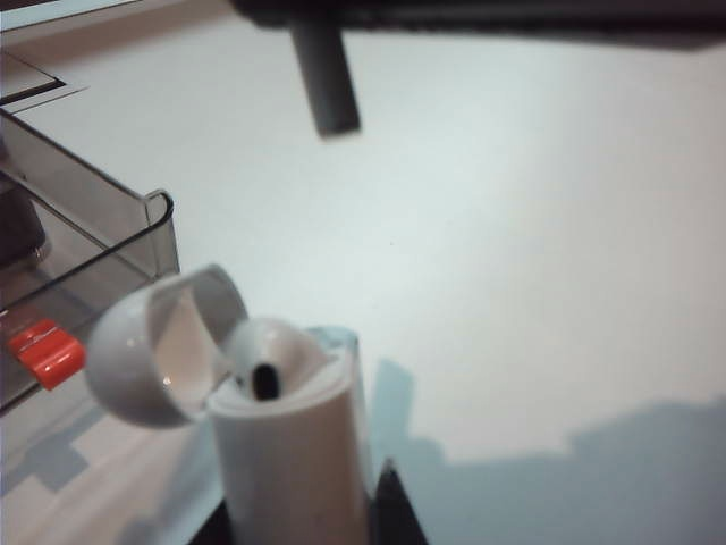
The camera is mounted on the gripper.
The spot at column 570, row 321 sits 309mm from the camera.
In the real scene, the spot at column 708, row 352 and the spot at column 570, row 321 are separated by 81mm, point to point.
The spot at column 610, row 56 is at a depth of 665mm.
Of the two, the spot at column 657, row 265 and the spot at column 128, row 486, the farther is the spot at column 657, row 265.
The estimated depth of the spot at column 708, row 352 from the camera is 303mm.
